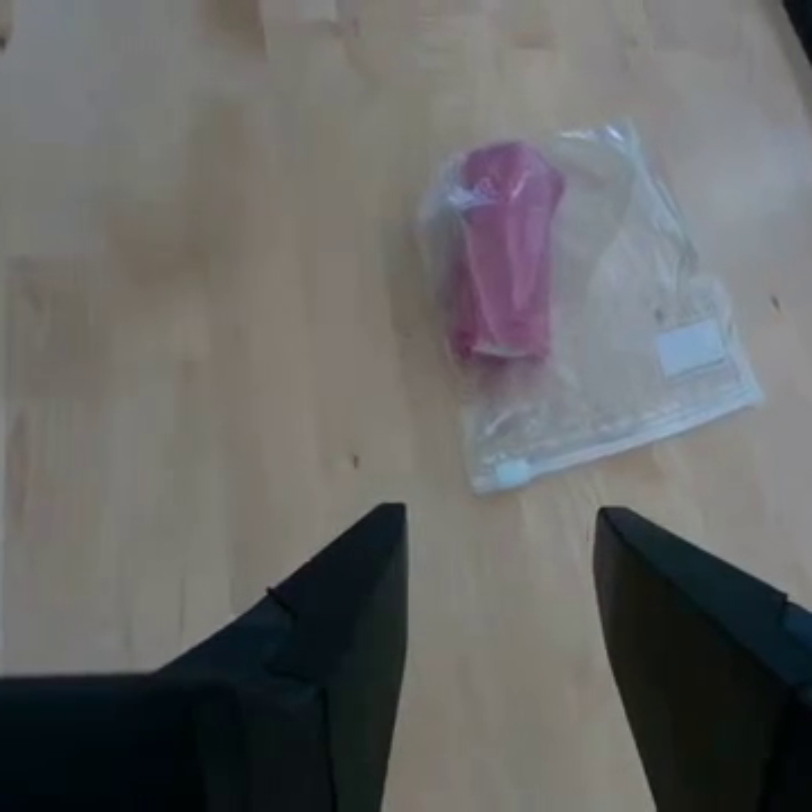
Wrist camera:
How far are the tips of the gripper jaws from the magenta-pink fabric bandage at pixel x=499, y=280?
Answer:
approximately 24.6 cm
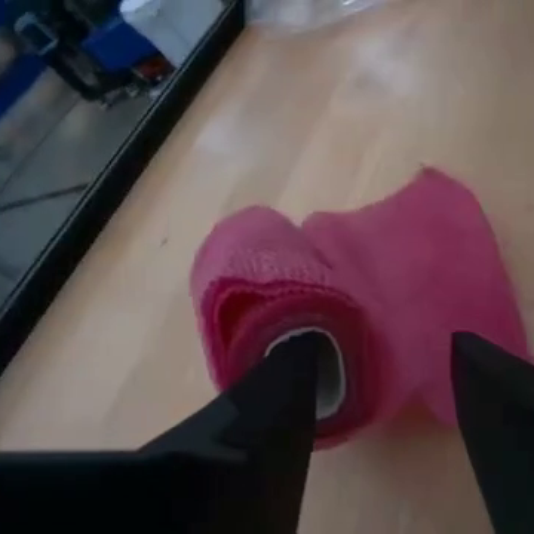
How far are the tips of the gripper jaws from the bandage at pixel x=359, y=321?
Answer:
approximately 0.9 cm
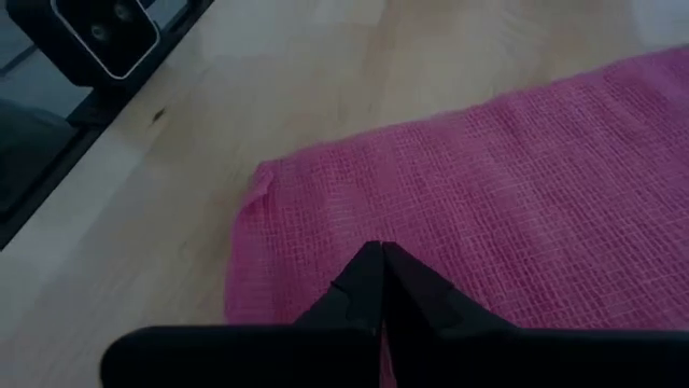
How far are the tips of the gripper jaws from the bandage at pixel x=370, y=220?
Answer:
approximately 2.0 cm
